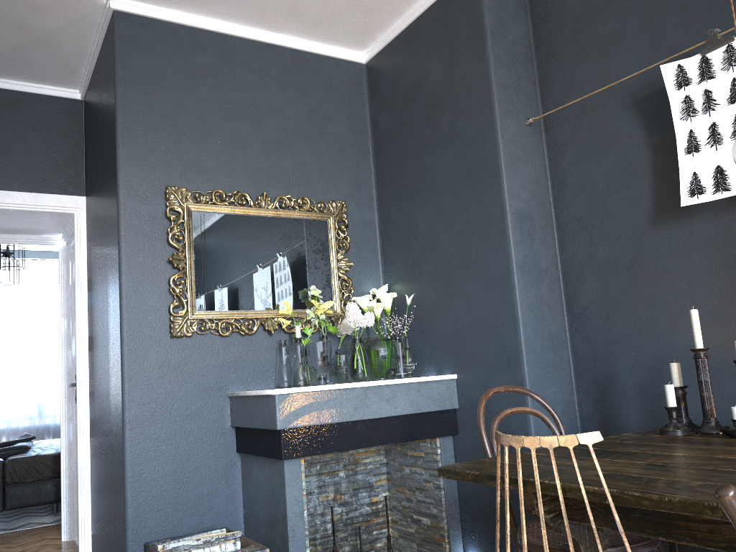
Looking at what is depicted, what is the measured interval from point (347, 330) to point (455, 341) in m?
0.62

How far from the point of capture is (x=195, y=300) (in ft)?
10.5

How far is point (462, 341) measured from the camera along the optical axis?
3199 mm

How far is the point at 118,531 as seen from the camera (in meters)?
3.06

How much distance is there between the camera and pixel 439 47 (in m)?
3.37

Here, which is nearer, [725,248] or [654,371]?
[725,248]

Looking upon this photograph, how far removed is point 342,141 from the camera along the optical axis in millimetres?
3852

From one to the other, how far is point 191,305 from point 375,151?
150 centimetres

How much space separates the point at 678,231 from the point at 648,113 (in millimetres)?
517

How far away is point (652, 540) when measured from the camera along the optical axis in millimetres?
1891

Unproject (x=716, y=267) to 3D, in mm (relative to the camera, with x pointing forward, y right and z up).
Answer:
(2398, 1310, 72)

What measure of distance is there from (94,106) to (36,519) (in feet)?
12.2

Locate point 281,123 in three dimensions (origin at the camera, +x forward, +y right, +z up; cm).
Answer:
(365, -50, 93)

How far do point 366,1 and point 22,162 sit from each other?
2.34 metres

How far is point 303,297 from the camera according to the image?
3526 mm

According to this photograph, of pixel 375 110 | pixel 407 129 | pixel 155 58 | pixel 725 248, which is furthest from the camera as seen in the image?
pixel 375 110

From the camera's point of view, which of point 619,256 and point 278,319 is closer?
point 619,256

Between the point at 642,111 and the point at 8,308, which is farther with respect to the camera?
the point at 8,308

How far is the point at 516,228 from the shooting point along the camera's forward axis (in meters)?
2.94

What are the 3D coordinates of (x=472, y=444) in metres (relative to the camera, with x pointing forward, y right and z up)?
(3.13, 0.51, -0.78)

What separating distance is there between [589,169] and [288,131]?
1.69m

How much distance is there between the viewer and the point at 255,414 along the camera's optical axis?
293 centimetres

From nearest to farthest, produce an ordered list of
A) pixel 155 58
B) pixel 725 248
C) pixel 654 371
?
pixel 725 248
pixel 654 371
pixel 155 58
